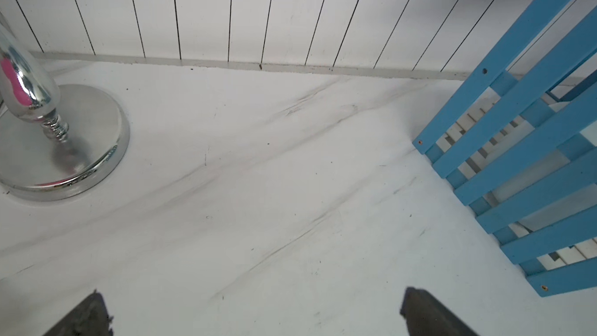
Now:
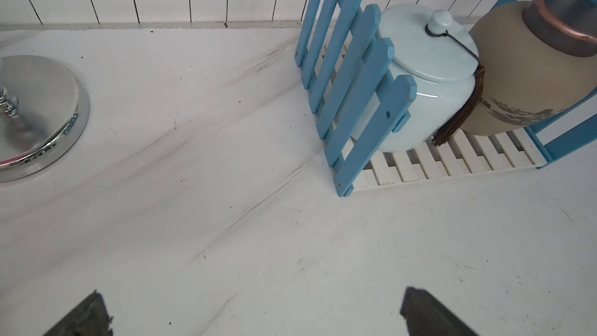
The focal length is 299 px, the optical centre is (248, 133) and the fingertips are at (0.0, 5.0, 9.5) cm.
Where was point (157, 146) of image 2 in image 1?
[187, 181]
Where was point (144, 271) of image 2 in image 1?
[163, 304]
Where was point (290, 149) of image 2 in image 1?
[314, 196]
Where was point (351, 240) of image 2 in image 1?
[371, 298]
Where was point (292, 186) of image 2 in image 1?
[314, 234]
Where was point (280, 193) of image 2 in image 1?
[302, 240]
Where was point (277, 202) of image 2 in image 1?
[298, 250]
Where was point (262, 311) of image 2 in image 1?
out of view
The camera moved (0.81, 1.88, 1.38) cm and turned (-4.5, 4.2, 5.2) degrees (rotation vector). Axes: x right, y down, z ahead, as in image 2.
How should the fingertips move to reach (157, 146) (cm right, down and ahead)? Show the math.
Same point in image 1: (187, 181)
Lens distortion: small, but non-square pixels can throw off triangulation
Estimated depth ≈ 33.4 cm
Right of the camera = (x - centre x) · depth / focal length = (157 - 248) · 33.4 / 299 = -10.2 cm
Down from the camera = (y - centre y) · depth / focal length = (146 - 133) · 33.4 / 299 = 1.5 cm
From the fingertips = (right, down, depth) - fingertips = (-10.2, 1.5, 33.4) - (0.0, 5.0, 9.5) = (-10.2, -3.5, 23.9) cm
Between the fingers? no
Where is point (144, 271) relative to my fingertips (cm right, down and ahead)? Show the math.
Same point in image 1: (163, 304)
Lens distortion: small, but non-square pixels can throw off triangulation
Estimated depth ≈ 27.1 cm
Right of the camera ≈ -9.5 cm
Down from the camera ≈ 11.7 cm
From the fingertips = (right, down, depth) - fingertips = (-9.5, 11.7, 27.1) - (0.0, 5.0, 9.5) = (-9.5, 6.7, 17.6) cm
Between the fingers? no
